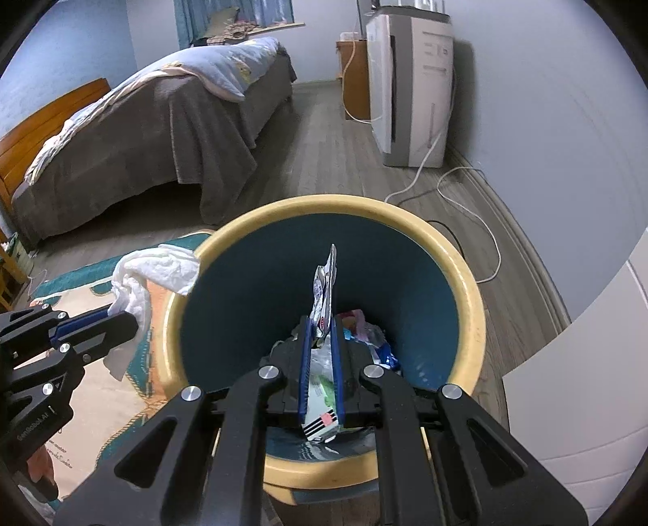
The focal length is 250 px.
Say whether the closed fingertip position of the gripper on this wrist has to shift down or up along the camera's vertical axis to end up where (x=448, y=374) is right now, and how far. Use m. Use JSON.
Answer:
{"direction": "down", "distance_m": 0.041}

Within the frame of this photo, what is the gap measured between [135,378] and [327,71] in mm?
3188

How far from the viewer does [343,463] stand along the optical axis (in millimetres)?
103

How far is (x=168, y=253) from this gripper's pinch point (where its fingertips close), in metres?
0.11

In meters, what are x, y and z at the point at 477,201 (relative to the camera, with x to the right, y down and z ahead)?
(0.483, -0.195, 0.644)

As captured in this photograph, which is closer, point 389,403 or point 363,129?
point 389,403

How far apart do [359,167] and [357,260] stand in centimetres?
66.2

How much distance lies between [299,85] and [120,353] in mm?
3177

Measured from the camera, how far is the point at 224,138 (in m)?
0.64

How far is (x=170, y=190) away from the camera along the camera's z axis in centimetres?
91.1

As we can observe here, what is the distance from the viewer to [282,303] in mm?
335

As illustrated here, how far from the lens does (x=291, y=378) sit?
3.09 inches

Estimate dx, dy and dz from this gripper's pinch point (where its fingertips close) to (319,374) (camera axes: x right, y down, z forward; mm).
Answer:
(-3, 96, 153)

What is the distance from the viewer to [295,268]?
0.985 feet

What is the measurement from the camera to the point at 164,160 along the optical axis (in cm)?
58.2

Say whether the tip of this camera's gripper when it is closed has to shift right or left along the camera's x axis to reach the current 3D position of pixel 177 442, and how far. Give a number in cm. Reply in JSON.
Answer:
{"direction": "left", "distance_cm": 3.8}

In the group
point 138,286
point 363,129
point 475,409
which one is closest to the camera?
point 475,409

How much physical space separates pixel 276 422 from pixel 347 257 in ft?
0.77

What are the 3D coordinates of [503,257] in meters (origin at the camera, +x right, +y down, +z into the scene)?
(0.460, -0.018, 0.505)

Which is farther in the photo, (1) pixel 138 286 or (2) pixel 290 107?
(2) pixel 290 107

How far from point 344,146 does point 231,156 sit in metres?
0.52

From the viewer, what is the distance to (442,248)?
19.7cm

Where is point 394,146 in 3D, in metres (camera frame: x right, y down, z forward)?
(0.258, -0.413, 0.774)

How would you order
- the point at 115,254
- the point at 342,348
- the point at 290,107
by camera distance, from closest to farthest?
the point at 342,348
the point at 115,254
the point at 290,107

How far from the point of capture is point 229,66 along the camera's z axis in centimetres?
57.5

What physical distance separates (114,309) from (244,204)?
68.9 cm

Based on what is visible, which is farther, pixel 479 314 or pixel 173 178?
pixel 173 178
